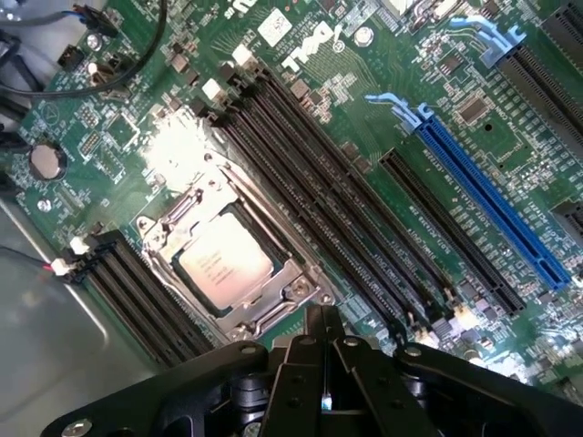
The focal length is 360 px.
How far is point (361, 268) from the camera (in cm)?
17.3
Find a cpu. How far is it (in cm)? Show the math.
Position in the image: (223, 263)
Endpoints: (202, 234), (249, 291)
Size in pixels = √((249 − 202)² + (291 − 234)²) = 74 px
Actual size ≈ 3.8 cm
Depth = focal length × actual size ÷ size in pixels = 360 × 3.8 ÷ 74 = 18.5 cm
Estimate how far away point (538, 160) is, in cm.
14.9
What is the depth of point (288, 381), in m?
0.085
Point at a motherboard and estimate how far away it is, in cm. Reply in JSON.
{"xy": [181, 146], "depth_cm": 18.8}
